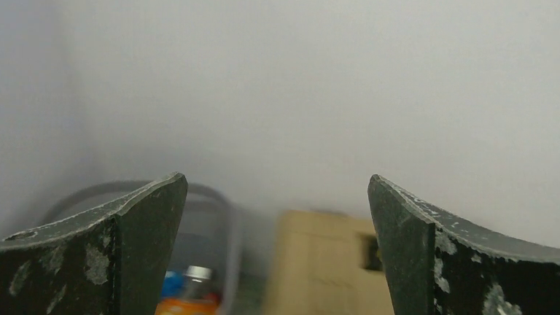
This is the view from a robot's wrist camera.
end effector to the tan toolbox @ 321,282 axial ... 48 mm
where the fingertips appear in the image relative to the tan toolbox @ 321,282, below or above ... Above
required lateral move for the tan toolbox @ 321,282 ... Right
